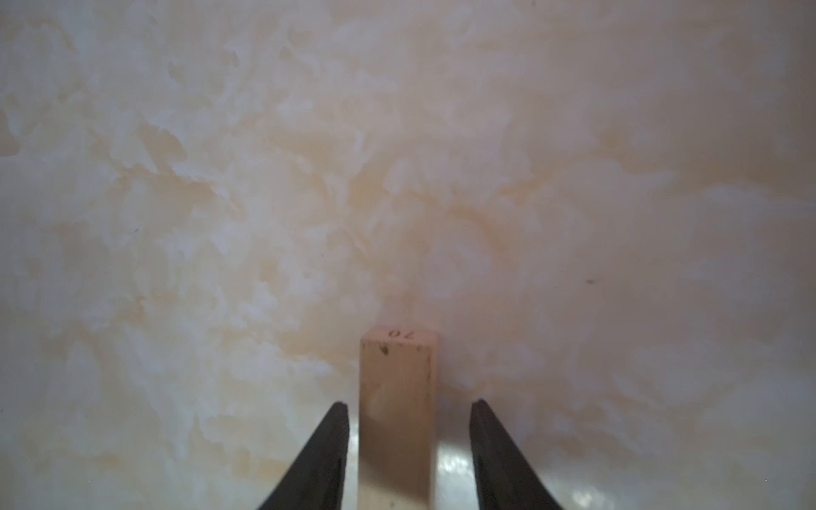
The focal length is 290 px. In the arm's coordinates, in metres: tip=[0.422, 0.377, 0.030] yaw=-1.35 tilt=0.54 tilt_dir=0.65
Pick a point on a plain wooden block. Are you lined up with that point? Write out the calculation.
Plain wooden block: at (398, 351)
Going straight down, the gripper lands at: (406, 418)
Offset right in the picture ≈ -0.001 m
Offset up in the picture ≈ 0.022 m
Picture right, in the arm's axes = (cos(yaw), sin(yaw)) = (cos(-1.35), sin(-1.35)) = (0.219, -0.976)
Picture up, in the arm's axes = (-sin(yaw), cos(yaw)) = (0.976, 0.219)
Move = offset right · picture right + offset up · picture up = -0.001 · (0.219, -0.976) + 0.022 · (0.976, 0.219) = (0.021, 0.006) m
Goal = tip + move = (0.422, 0.377) + (0.021, 0.006) = (0.443, 0.383) m
Distance to move = √(0.021² + 0.006²) = 0.022 m
Lined up (within 0.02 m)? 0.022 ≥ 0.02, so no
